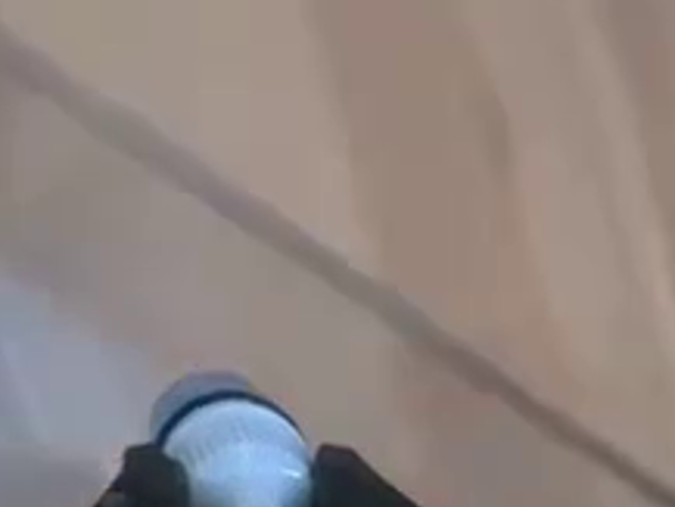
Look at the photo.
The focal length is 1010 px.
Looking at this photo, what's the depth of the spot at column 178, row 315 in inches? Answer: 11.0 inches
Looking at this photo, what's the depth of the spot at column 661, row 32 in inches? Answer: 13.9 inches
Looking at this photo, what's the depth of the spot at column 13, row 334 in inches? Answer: 10.4 inches
